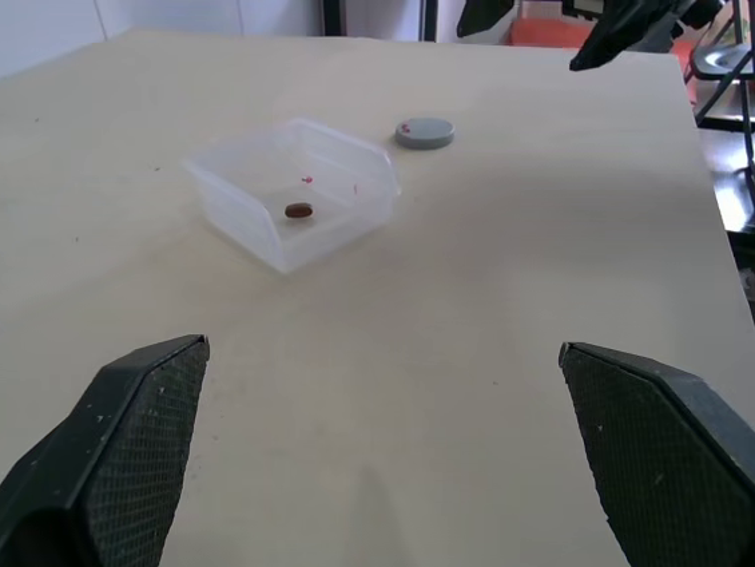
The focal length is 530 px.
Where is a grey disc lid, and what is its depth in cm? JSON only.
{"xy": [425, 134], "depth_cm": 46.6}
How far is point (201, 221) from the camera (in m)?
0.392
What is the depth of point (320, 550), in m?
0.196
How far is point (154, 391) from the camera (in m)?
0.076
